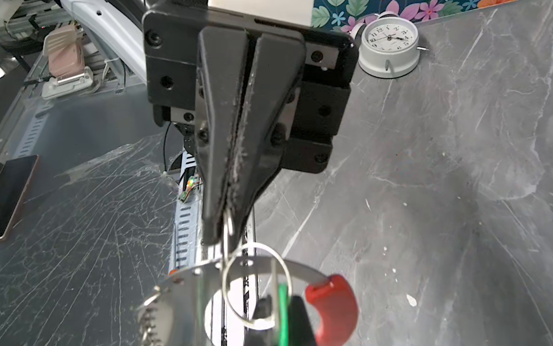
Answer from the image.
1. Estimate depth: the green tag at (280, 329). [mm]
Roughly 82 millimeters from the viewpoint.
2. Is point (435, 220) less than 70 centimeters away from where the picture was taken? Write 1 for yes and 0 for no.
1
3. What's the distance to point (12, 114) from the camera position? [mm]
732 millimeters, roughly.
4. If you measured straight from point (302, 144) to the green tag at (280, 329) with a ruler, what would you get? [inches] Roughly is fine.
It's about 4 inches.
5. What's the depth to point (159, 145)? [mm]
About 600 millimeters from the camera.
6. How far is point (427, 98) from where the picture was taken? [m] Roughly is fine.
0.55 meters, roughly.
